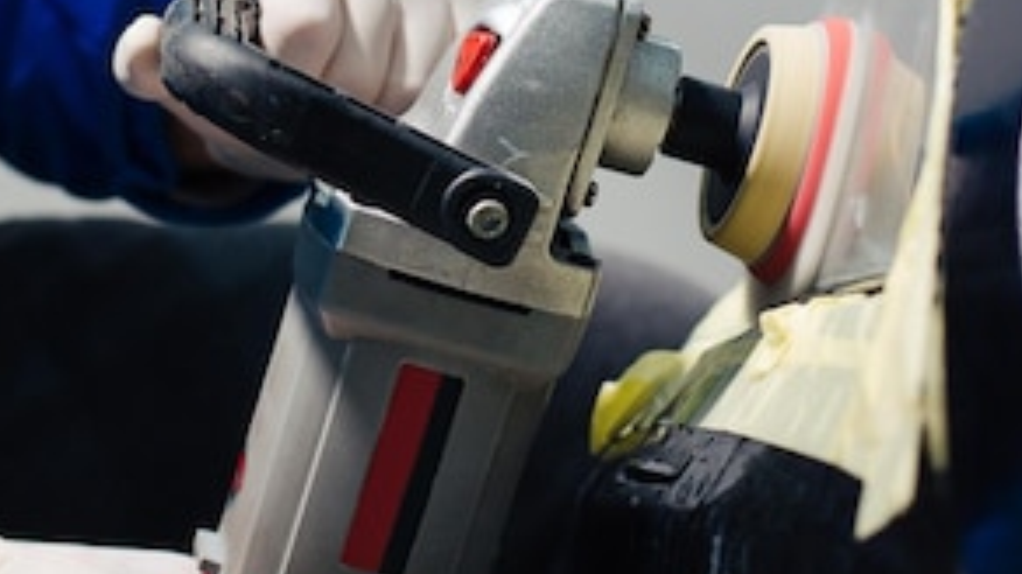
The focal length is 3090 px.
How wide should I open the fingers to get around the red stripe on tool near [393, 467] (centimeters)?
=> 1.8 cm
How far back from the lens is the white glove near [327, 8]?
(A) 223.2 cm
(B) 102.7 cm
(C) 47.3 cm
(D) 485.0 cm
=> B
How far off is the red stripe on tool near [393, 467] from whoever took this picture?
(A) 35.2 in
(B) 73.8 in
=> A
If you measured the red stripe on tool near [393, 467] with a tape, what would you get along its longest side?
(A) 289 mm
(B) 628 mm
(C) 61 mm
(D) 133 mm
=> C
